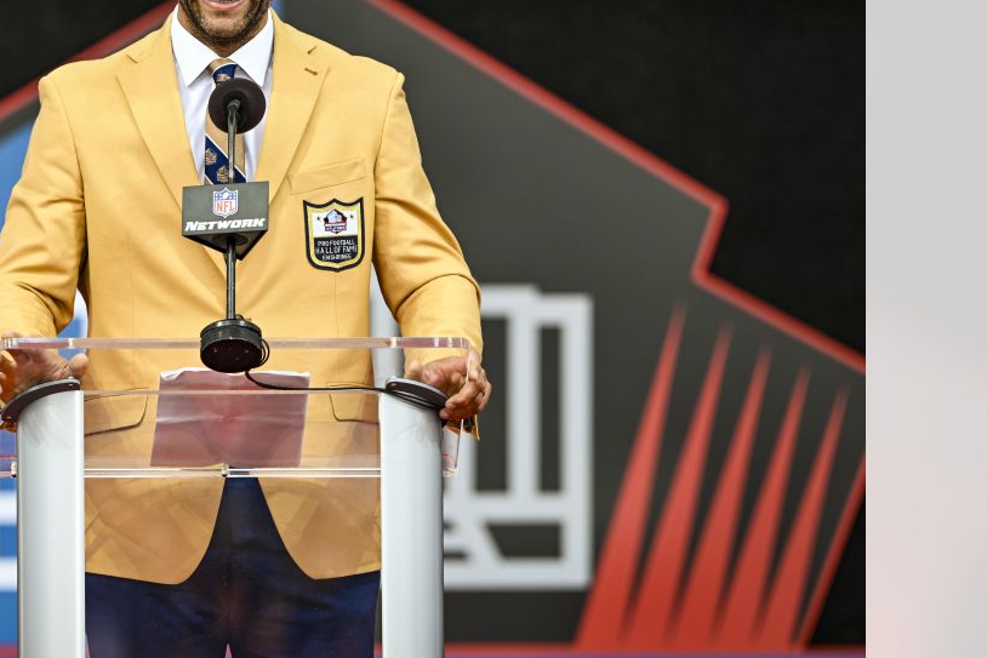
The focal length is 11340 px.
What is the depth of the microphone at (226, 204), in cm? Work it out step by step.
Opposite edges: (226, 70), (226, 374)
Real size across the view ≈ 36.8 cm
Apparent size = 374 - 70 = 304 px
Distance from the camera = focal length * real size / apparent size = 11340 * 36.8 / 304 = 1372.7 cm
